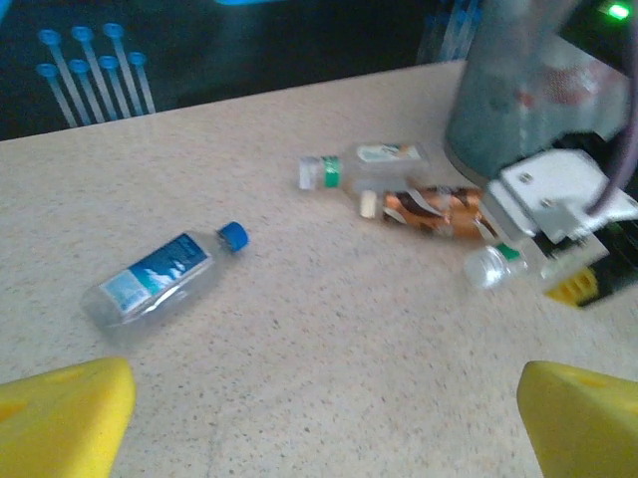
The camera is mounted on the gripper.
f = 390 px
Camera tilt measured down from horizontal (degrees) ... 51
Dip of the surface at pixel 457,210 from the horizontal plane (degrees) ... 50
